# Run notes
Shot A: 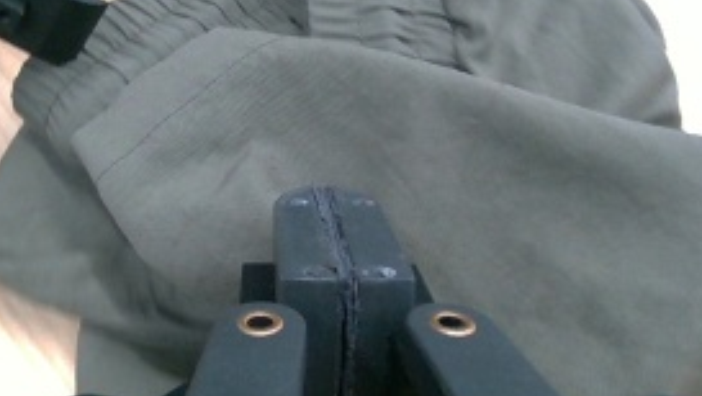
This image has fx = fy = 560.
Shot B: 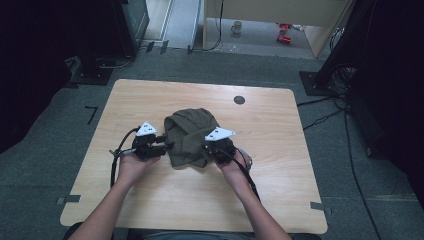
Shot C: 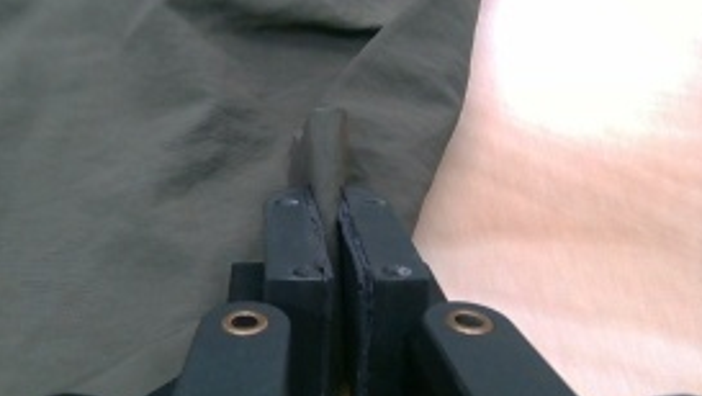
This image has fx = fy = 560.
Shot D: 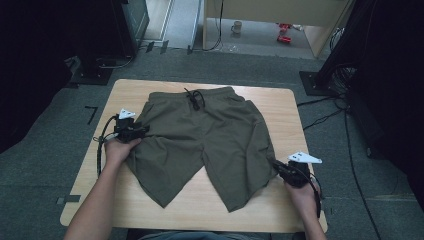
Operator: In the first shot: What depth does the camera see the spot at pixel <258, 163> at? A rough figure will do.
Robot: ~159 millimeters
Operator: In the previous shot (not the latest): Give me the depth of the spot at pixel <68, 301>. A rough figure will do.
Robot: ~131 millimeters
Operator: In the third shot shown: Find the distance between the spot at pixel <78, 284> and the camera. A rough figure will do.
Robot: ~134 millimeters
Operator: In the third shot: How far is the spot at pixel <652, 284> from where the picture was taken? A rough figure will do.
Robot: ~137 millimeters
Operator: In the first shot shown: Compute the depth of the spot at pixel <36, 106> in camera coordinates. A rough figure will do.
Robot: ~165 millimeters
